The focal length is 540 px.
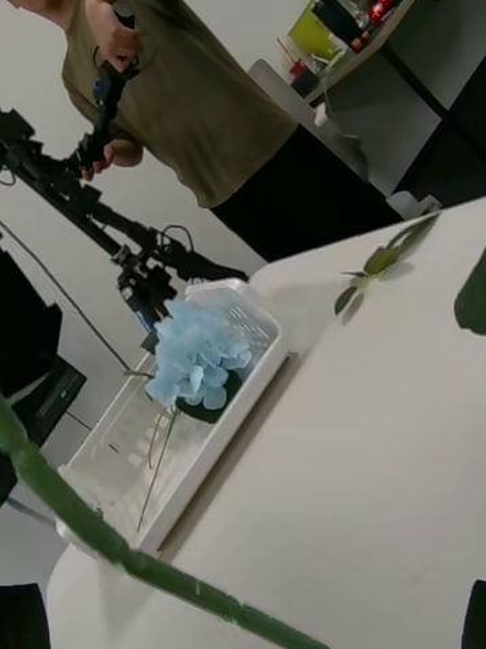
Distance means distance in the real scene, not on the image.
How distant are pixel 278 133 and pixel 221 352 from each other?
2.541 ft

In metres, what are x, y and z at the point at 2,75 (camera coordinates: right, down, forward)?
(-0.975, -1.009, 2.161)

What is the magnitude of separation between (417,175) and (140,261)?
204.2 centimetres

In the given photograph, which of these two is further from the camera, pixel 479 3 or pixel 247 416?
pixel 479 3

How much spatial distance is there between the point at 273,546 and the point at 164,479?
0.330 m

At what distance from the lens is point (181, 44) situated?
119.2 centimetres

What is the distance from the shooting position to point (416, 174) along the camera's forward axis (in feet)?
9.083

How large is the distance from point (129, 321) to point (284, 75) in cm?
137.4

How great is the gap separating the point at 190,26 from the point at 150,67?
126 mm

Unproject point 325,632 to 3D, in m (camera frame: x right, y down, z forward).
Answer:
(0.056, 0.210, 0.356)

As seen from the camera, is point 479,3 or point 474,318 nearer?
point 474,318

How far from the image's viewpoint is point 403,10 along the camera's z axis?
73.44 inches

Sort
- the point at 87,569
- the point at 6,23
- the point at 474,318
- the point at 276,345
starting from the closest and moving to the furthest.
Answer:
1. the point at 474,318
2. the point at 276,345
3. the point at 87,569
4. the point at 6,23

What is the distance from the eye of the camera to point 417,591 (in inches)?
12.54

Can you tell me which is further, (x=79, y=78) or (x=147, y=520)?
(x=79, y=78)

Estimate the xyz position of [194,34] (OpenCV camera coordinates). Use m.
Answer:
(-0.108, -0.649, 1.201)

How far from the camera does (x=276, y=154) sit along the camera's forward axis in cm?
127.6

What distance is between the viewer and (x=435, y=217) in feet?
1.998

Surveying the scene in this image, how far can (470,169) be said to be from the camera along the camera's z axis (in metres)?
2.311

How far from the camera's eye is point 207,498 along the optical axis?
631 mm

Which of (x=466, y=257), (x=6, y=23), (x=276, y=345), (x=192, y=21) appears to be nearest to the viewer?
(x=466, y=257)

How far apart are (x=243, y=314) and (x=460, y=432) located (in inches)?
15.53

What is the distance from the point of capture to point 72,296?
2306 mm
